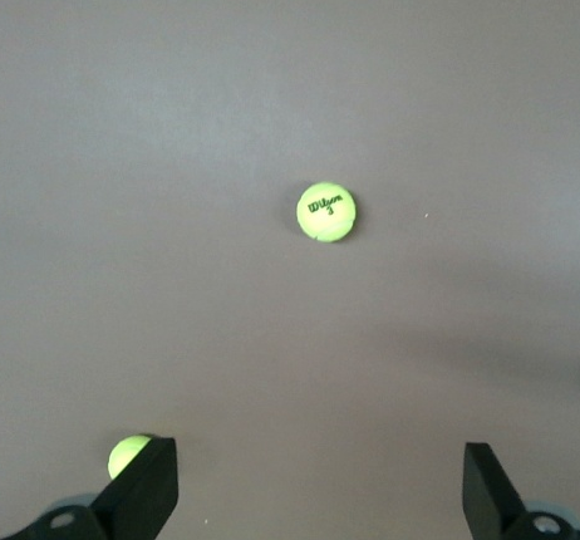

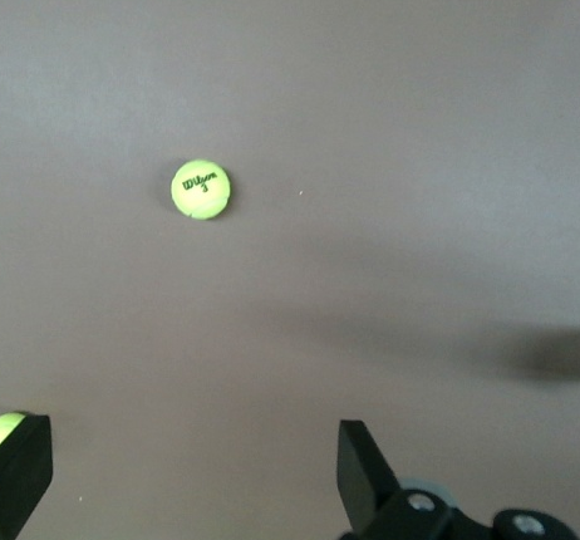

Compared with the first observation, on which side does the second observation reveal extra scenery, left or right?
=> right
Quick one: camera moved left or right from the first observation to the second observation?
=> right
